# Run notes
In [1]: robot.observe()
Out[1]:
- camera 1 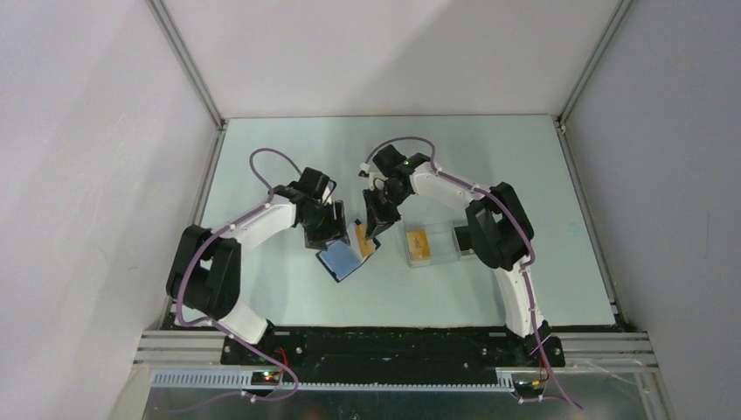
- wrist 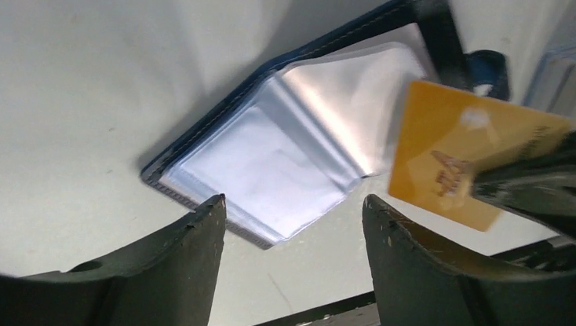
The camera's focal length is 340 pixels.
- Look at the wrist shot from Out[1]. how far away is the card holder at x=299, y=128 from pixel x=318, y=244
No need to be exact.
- 0.11 m
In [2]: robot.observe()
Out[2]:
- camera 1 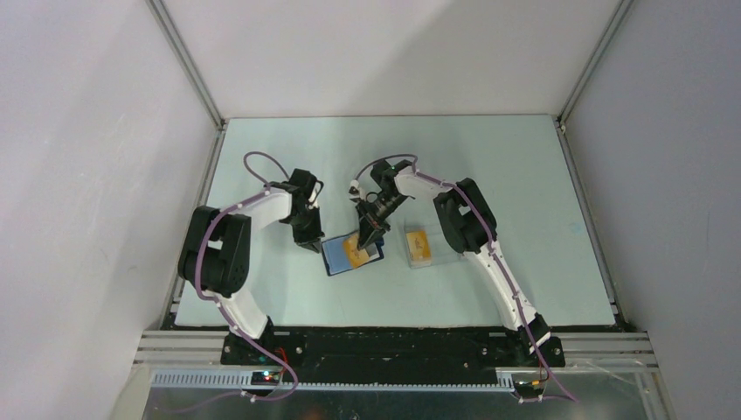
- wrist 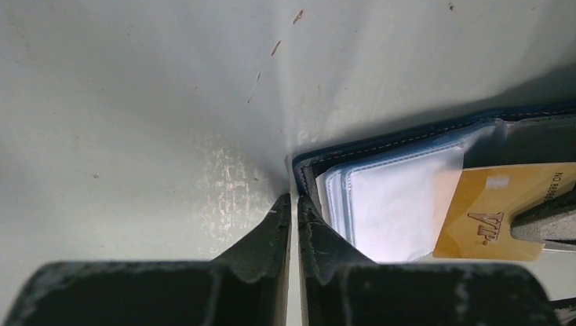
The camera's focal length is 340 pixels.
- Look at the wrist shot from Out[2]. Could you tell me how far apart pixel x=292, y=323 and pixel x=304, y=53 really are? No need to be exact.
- 0.08 m
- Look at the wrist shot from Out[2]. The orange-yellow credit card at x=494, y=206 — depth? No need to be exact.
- 0.16 m
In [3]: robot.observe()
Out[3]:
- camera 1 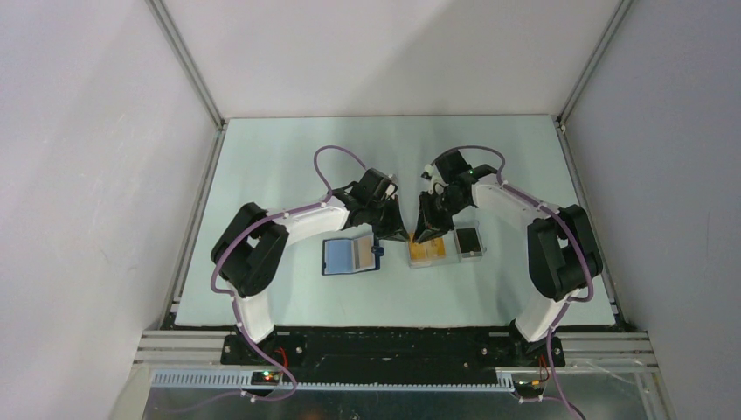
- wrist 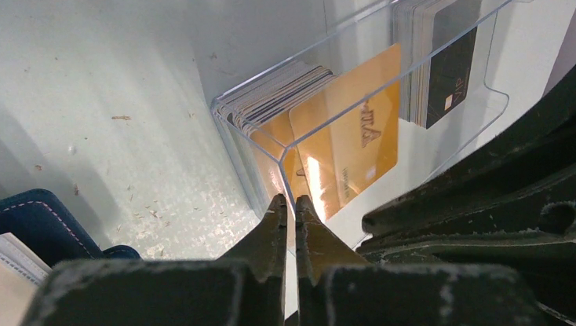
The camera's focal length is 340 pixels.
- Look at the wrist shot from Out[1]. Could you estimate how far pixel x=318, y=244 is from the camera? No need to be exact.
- 0.25 m
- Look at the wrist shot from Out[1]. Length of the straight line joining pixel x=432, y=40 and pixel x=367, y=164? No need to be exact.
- 0.08 m
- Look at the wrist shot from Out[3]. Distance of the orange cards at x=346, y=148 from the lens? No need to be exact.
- 0.18 m
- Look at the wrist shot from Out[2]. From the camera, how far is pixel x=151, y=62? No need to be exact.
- 0.10 m
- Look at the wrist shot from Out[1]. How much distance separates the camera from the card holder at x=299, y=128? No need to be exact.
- 0.17 m
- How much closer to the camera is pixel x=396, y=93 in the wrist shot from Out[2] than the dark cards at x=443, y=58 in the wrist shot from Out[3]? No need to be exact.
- 0.10 m
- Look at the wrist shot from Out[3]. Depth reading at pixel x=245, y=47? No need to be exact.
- 0.16 m
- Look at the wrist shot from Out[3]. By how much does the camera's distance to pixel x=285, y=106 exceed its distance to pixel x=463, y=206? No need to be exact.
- 0.04 m
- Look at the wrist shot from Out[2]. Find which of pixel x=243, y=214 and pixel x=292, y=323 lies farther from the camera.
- pixel x=243, y=214
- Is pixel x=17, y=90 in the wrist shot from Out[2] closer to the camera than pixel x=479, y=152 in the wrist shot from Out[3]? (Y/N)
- Y
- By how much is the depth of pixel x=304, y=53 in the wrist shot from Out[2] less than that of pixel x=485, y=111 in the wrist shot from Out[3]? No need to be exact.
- 0.28 m
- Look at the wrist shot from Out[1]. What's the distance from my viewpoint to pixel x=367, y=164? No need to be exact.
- 0.20 m
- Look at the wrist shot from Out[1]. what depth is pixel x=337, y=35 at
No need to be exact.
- 0.15 m
